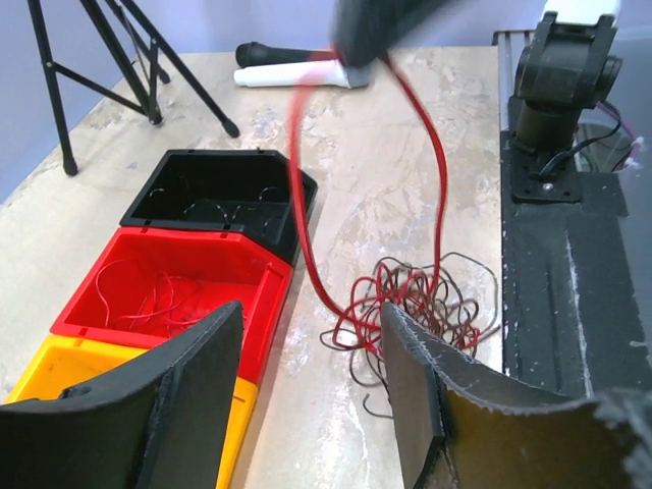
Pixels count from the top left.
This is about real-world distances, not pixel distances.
Going straight from the point at (236,406) to the point at (50,29) covers 29.2 inches.
In this image, the depth of the point at (601,228) is roughly 15.9 inches.
The depth of the point at (220,385) is 4.6 inches.
The point at (452,152) and the point at (601,228) are 7.6 inches apart.
